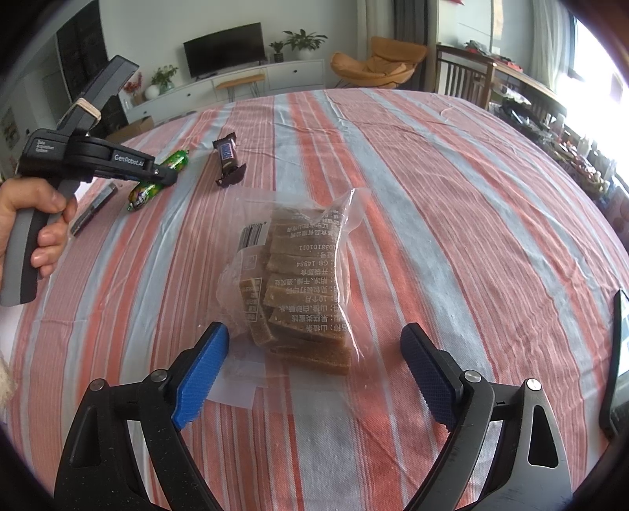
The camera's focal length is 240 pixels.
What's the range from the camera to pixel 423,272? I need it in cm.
about 14.0 centimetres

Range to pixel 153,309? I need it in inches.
about 5.3 inches

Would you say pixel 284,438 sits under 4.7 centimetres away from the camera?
no

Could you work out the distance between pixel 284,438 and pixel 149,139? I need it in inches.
about 21.3 inches

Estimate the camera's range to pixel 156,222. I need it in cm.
about 19.3 centimetres

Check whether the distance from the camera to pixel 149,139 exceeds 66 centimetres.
no

